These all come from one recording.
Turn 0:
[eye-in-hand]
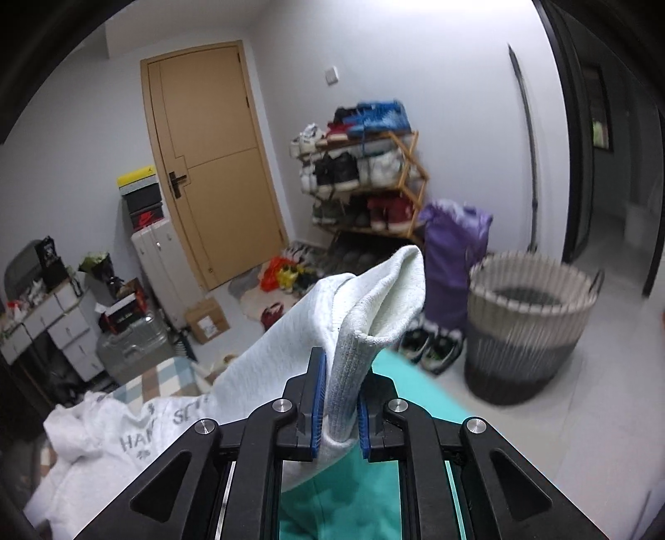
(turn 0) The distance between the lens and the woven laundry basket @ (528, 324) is 19.4 inches.
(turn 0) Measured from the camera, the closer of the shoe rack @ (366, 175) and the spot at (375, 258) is the shoe rack @ (366, 175).
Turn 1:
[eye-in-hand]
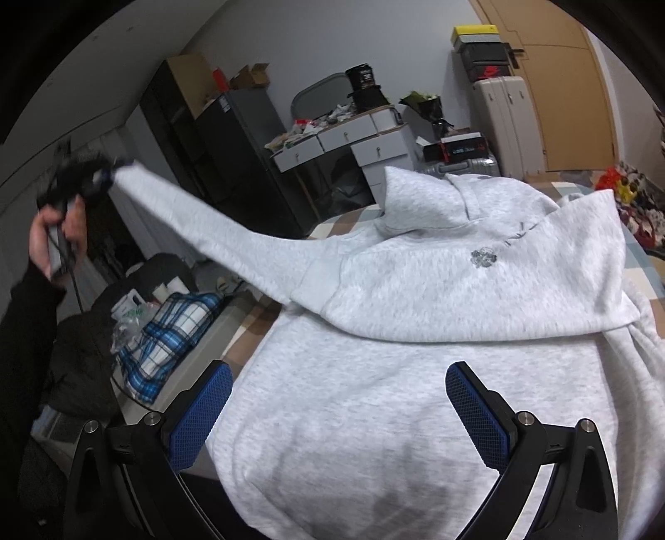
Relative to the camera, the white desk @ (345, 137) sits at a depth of 55.0 inches.
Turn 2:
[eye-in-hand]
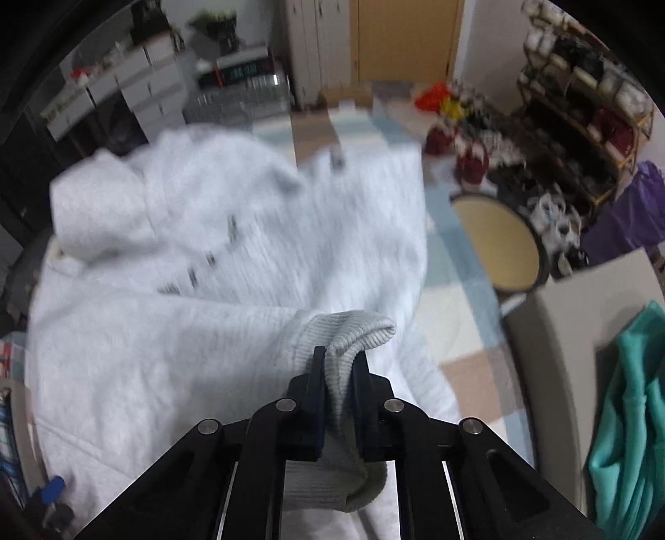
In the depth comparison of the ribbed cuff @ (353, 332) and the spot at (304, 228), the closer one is the ribbed cuff @ (353, 332).
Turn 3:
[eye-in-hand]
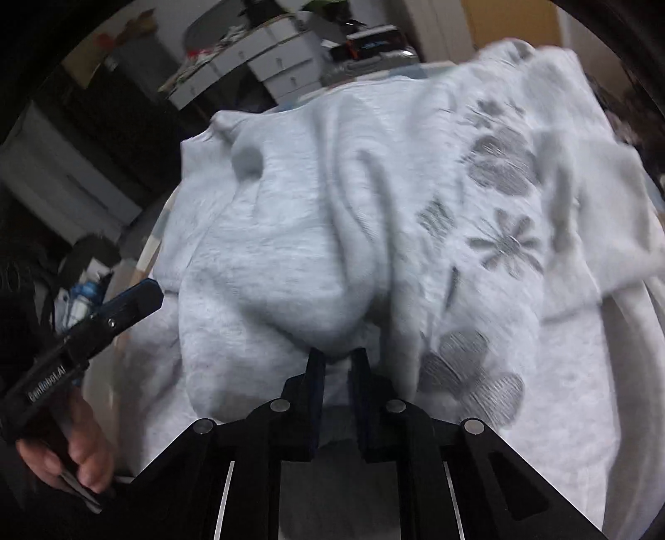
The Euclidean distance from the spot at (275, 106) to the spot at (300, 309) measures 65.4 inches.
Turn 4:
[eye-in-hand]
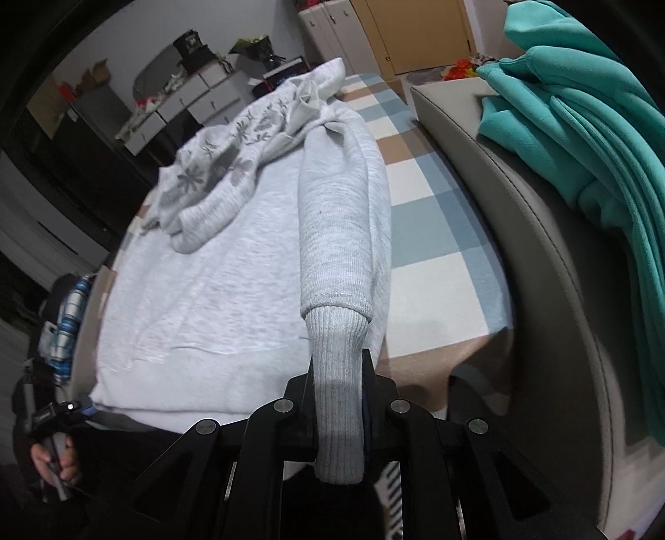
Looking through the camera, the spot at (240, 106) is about 46.0 inches away.
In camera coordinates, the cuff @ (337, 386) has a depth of 3.6 inches.
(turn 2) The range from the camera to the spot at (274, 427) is 2.5 inches.
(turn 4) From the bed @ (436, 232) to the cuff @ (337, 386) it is 5.3 inches.
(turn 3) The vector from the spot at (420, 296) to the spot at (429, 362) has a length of 1.1 inches.
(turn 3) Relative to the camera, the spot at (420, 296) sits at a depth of 3.8 inches.
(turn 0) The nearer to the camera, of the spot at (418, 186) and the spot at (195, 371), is the spot at (195, 371).
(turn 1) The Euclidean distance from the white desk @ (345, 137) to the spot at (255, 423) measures 61.4 inches.
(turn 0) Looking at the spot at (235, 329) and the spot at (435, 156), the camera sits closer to the spot at (435, 156).
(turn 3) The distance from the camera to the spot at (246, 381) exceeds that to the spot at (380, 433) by 1.7 inches.
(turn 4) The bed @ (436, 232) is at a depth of 6.9 inches.
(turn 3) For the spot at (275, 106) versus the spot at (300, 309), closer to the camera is the spot at (300, 309).
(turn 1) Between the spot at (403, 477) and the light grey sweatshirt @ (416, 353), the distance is 5.6 inches.
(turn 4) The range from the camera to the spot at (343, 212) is 6.1 inches.
